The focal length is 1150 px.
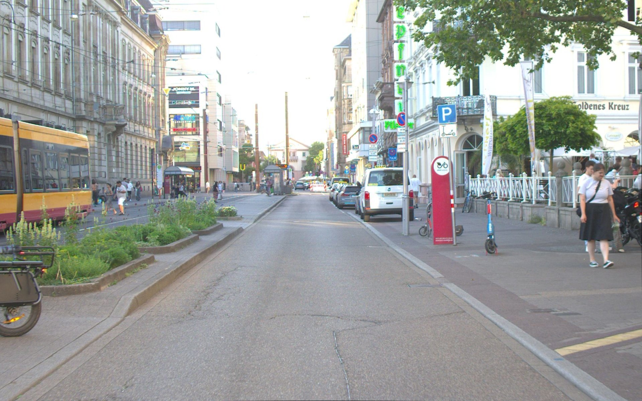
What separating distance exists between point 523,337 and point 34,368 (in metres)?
4.82

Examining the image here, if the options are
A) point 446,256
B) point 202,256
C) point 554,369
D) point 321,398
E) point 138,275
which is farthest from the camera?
point 446,256

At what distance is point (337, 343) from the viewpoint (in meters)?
11.1

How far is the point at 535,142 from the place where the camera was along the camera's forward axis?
3790cm

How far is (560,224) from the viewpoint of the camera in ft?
109

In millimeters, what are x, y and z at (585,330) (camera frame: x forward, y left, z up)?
(11916, -2771, -1389)

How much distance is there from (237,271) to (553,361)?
34.6 ft

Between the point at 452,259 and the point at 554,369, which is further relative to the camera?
the point at 452,259

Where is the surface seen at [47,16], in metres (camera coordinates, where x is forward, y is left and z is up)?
(73.32, 17.34, 11.46)

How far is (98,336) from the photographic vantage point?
1156cm

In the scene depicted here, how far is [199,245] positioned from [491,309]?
38.0 feet

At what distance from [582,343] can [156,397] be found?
457 cm

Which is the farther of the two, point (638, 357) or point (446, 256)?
point (446, 256)

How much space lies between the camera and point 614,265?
18.7 metres

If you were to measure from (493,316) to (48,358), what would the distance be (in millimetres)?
5495

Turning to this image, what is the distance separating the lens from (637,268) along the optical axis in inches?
747

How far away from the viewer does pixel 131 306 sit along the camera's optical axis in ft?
44.1

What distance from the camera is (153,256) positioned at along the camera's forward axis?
1934 cm

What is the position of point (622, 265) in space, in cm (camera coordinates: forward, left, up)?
(1965, -522, -118)

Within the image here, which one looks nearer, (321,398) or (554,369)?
(321,398)

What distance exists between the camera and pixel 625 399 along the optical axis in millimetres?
8176

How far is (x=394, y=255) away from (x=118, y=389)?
54.1 ft

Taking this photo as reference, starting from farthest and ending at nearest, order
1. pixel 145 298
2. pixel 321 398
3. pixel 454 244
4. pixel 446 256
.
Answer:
1. pixel 454 244
2. pixel 446 256
3. pixel 145 298
4. pixel 321 398
